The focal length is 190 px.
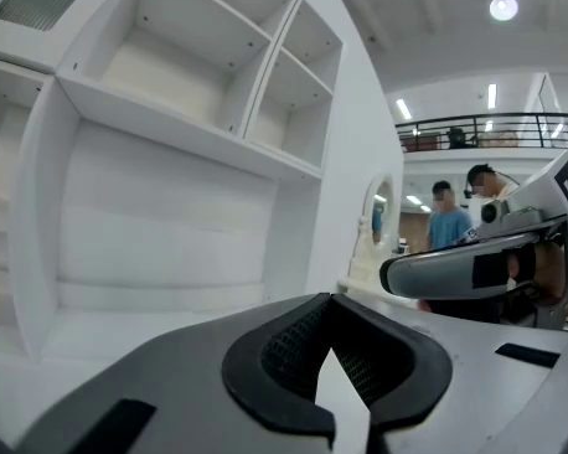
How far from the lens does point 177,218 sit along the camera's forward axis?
0.561m

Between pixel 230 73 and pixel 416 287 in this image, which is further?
pixel 230 73

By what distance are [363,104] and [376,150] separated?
0.380 m

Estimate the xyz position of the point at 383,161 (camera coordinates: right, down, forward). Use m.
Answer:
(0.860, -0.565, 1.406)

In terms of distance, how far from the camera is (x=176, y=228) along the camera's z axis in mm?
563

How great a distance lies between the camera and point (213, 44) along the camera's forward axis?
40.3 centimetres

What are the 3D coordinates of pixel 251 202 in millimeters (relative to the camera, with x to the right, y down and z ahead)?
(-125, -90, 710)

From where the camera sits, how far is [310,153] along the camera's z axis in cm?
60.6

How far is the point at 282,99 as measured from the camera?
647 mm

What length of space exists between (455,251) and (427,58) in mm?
5411

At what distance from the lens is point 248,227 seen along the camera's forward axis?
2.357ft

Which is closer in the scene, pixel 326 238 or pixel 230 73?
pixel 230 73

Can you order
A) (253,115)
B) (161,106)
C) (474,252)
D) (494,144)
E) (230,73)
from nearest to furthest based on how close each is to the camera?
(474,252)
(161,106)
(253,115)
(230,73)
(494,144)

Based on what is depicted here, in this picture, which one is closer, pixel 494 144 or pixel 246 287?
pixel 246 287

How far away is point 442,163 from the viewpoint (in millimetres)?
2573

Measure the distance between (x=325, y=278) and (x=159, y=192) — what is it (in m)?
0.885

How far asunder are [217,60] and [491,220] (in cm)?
77.1

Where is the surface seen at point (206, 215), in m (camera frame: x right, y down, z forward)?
(-0.256, -0.035, 0.617)

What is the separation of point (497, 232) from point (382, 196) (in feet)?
5.138

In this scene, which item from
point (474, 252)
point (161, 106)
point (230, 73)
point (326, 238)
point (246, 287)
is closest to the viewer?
point (474, 252)

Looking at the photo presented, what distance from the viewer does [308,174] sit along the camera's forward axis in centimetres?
54.5

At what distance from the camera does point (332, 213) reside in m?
1.005

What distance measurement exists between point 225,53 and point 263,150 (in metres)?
0.375
